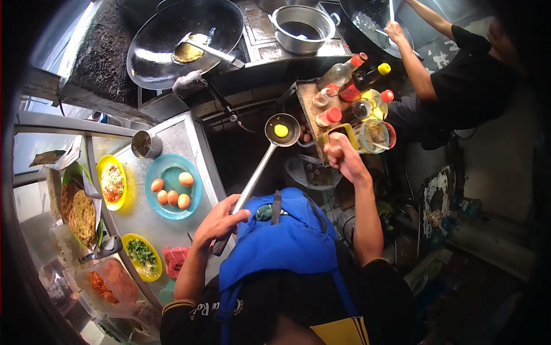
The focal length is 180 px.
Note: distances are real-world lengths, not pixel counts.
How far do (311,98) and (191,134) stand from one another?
0.46m

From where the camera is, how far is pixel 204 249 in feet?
1.14

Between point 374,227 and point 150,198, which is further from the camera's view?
point 150,198

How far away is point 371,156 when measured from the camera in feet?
4.80

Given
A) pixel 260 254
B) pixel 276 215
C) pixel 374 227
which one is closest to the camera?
pixel 260 254

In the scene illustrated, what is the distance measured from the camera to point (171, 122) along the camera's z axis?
0.52 m

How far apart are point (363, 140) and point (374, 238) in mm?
319

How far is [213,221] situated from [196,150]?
295mm

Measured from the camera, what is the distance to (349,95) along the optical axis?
57.5cm

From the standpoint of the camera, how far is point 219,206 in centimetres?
38.0

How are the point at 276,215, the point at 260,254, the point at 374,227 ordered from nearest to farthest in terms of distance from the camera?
the point at 260,254, the point at 374,227, the point at 276,215

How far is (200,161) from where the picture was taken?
0.55 meters

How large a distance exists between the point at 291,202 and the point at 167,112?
65.5 cm

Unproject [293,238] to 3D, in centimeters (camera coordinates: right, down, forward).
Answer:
(3.2, 13.0, 36.1)

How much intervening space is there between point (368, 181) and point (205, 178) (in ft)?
1.61

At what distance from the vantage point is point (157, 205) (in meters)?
0.50

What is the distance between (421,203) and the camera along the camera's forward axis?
0.69m

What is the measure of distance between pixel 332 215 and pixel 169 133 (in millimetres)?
1372

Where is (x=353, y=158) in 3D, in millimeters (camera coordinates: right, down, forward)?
(185, -49, 402)

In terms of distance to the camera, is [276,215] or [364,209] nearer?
[364,209]

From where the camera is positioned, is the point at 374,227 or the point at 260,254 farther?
the point at 374,227

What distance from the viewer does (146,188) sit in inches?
19.15

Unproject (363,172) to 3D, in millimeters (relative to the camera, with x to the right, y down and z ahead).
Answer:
(212, -14, 402)
